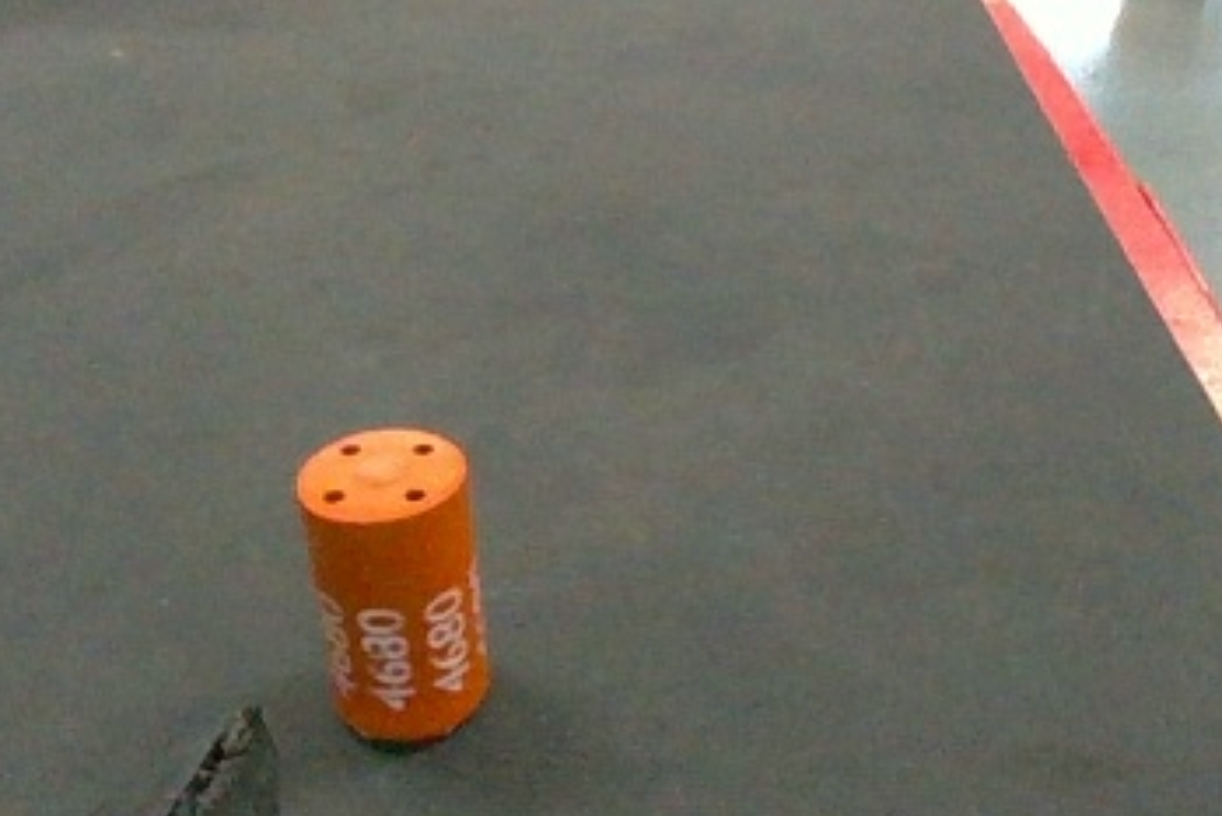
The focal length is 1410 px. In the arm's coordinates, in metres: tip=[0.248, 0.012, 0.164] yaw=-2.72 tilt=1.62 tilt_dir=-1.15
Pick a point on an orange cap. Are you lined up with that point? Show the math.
Orange cap: pixel (393, 586)
Spot straight below the gripper: below the image
Offset right in the image ≈ -0.094 m
Offset up in the image ≈ 0.214 m
Image right, in the arm's axes = (cos(yaw), sin(yaw)) = (cos(-2.72), sin(-2.72)) = (-0.912, -0.409)
Image up, in the arm's axes = (-sin(yaw), cos(yaw)) = (0.409, -0.912)
Move = offset right · image right + offset up · image up = -0.094 · (-0.912, -0.409) + 0.214 · (0.409, -0.912) = (0.173, -0.157) m
New position = tip + move = (0.248, 0.012) + (0.173, -0.157) = (0.421, -0.145) m
Distance to move = √(0.173² + (-0.157)²) = 0.234 m
Lined up (within 0.02 m)? 0.234 ≥ 0.02, so no
